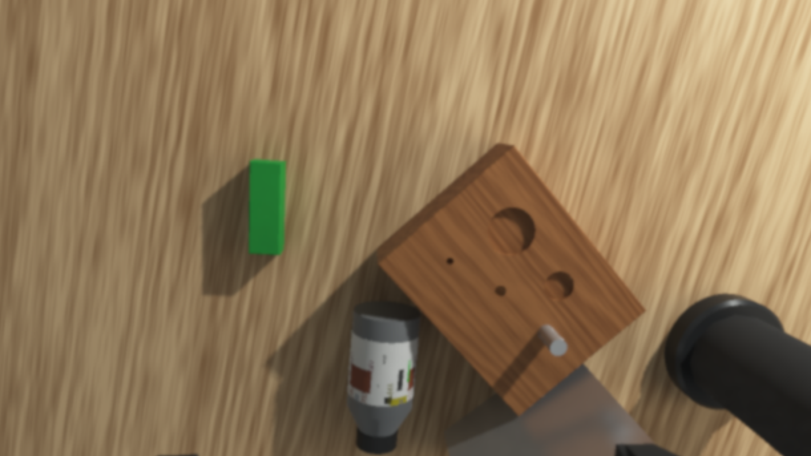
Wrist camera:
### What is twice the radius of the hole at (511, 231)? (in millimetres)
31

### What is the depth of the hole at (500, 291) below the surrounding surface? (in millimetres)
3

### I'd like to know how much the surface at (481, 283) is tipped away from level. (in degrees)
0

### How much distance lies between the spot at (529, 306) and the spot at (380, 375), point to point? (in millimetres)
109

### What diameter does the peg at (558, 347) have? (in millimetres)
11

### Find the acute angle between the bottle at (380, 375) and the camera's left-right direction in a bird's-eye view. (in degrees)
85

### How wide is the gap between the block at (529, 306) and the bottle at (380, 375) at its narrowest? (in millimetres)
5

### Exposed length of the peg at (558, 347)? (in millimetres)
28

